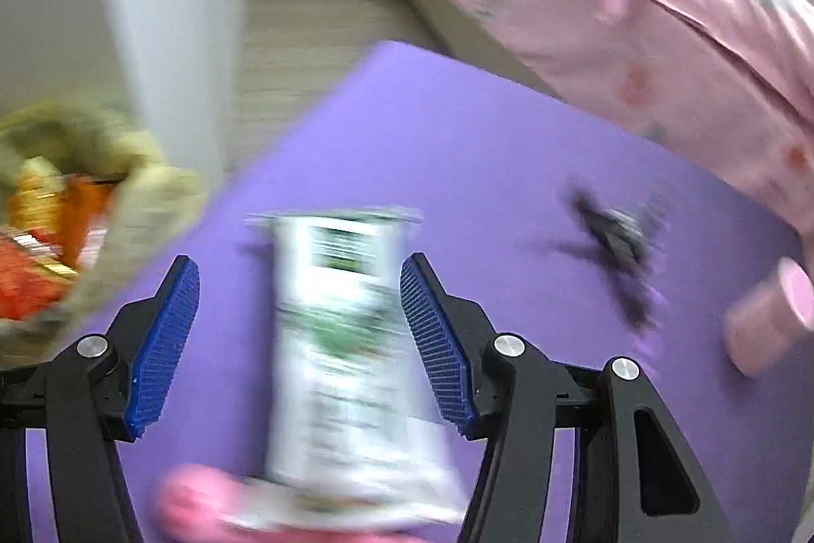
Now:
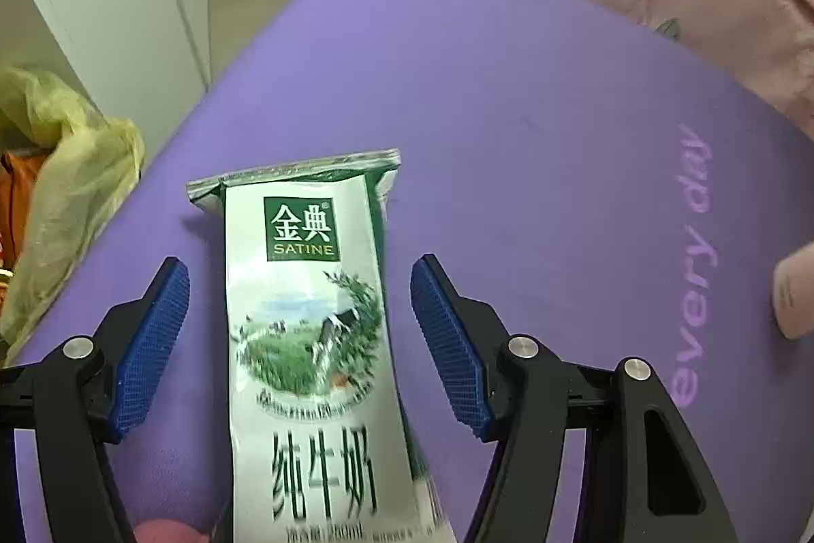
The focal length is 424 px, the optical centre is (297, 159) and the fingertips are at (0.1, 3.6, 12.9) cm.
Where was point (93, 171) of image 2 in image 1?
[163, 198]
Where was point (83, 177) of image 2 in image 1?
[156, 201]
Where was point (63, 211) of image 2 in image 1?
[138, 222]
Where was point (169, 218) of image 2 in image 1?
[224, 239]
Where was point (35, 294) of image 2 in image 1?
[109, 283]
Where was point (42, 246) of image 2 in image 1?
[117, 246]
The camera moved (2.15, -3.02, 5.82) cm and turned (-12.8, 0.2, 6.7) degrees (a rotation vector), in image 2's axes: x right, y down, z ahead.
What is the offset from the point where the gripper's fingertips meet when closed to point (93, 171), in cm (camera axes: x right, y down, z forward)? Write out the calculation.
Same point in image 1: (163, 198)
Lens distortion: too large to triangulate
Depth ≈ 19.9 cm
Right of the camera ≈ -10.4 cm
Down from the camera ≈ 0.6 cm
Offset = (right, down, depth) − fingertips = (-10.4, 0.6, 19.9) − (0.1, 3.6, 12.9) = (-10.5, -3.0, 7.0) cm
Is that point where the fingertips would close? no
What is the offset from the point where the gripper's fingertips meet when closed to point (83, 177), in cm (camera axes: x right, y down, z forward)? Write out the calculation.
Same point in image 1: (156, 201)
Lens distortion: too large to triangulate
Depth ≈ 19.3 cm
Right of the camera ≈ -10.7 cm
Down from the camera ≈ 0.9 cm
Offset = (right, down, depth) − fingertips = (-10.7, 0.9, 19.3) − (0.1, 3.6, 12.9) = (-10.8, -2.7, 6.4) cm
Is that point where the fingertips would close? no
